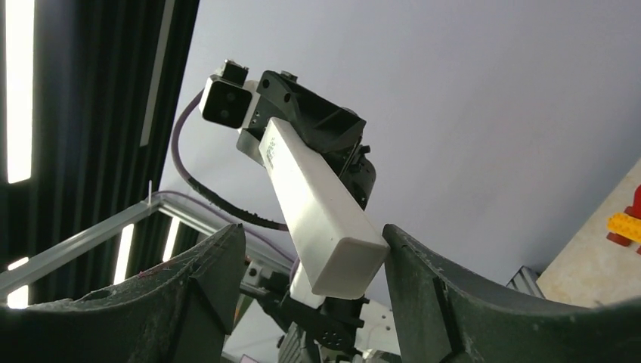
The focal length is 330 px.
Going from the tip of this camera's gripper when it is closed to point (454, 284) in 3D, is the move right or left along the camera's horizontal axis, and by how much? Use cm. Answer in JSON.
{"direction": "right", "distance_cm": 3.7}

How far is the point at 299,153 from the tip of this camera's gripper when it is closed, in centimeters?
5.6

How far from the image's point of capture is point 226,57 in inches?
29.67

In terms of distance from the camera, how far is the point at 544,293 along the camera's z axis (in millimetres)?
643

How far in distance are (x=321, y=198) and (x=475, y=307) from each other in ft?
0.290

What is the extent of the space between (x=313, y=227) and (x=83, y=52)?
225.1 centimetres

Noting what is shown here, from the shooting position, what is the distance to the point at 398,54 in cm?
66.3

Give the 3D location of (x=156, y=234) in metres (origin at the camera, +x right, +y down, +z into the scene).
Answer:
(-1.604, 0.498, 3.168)

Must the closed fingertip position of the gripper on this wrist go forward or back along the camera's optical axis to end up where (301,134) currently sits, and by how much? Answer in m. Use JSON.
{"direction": "forward", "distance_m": 0.073}

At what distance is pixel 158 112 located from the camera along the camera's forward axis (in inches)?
99.08

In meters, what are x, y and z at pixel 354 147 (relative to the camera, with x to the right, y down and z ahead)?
(0.029, -0.032, 0.285)

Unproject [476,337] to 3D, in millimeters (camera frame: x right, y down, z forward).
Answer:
(29, 29, 60)

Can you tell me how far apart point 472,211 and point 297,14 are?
1.880ft

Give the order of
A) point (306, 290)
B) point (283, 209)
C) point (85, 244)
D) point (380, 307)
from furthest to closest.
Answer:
point (85, 244) > point (380, 307) > point (306, 290) > point (283, 209)

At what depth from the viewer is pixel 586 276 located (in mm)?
563

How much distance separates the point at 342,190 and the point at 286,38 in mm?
636

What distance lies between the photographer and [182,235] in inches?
130.06

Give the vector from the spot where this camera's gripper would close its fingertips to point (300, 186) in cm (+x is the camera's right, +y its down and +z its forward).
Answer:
(-0.6, -1.9, 1.0)

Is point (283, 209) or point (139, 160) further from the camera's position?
point (139, 160)

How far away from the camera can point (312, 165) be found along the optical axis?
17.9 centimetres

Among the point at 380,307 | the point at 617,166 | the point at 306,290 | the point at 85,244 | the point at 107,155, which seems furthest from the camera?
the point at 107,155

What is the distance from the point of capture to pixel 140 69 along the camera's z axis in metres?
2.208

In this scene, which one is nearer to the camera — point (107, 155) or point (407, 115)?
point (407, 115)

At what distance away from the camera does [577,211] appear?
67.7cm

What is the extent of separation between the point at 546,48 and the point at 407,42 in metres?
0.253

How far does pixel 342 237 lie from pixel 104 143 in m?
2.502

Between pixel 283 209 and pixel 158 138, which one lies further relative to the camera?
pixel 158 138
